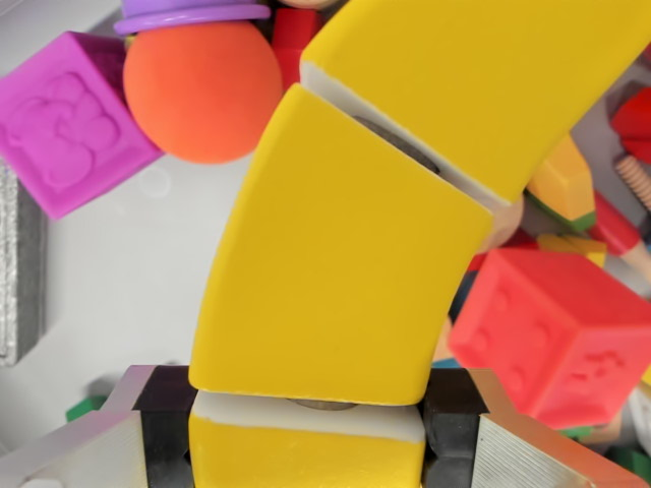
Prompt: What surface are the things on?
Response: They are on a smooth, pale grey surface.

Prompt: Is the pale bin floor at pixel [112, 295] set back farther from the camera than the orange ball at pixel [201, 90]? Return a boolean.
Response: True

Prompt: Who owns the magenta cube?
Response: Can't tell from the photo.

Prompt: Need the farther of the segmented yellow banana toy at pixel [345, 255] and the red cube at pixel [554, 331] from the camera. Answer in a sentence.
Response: My answer is the red cube.

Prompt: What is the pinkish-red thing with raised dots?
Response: A toy cube block.

